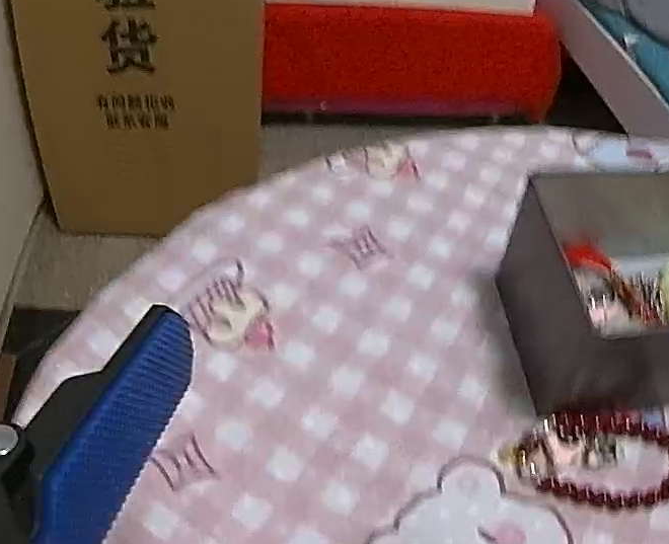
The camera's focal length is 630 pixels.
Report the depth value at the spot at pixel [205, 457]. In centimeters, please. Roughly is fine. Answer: 24 centimeters
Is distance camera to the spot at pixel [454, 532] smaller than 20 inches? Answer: yes
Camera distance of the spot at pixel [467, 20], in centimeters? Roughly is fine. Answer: 135 centimeters
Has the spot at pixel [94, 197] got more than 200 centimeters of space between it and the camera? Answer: no
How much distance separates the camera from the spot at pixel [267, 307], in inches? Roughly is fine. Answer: 12 inches
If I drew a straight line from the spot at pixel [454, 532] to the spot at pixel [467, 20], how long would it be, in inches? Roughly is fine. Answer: 53 inches
